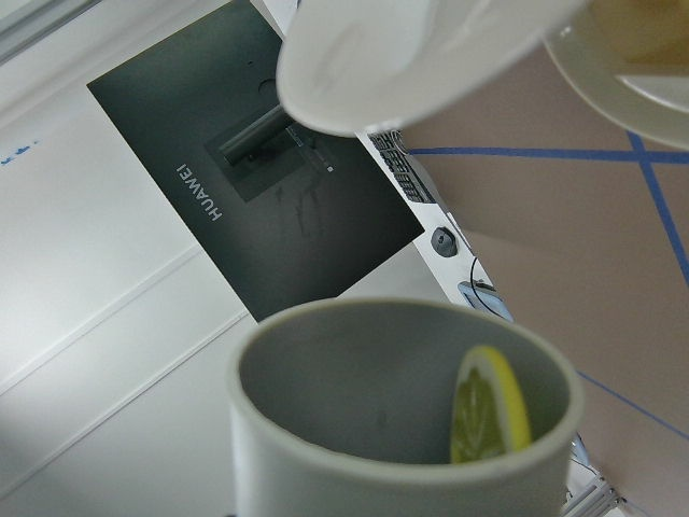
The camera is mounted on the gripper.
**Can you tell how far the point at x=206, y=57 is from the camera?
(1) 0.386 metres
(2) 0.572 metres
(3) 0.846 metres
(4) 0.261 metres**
(3)

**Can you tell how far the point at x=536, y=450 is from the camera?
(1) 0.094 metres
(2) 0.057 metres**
(1)

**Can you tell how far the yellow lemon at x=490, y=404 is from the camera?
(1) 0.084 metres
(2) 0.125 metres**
(2)

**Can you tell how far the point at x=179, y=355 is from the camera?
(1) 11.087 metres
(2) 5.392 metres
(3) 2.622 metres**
(3)

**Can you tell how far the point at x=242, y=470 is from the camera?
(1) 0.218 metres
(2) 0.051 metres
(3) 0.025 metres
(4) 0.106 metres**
(4)

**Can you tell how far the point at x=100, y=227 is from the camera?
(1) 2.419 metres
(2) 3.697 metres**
(1)

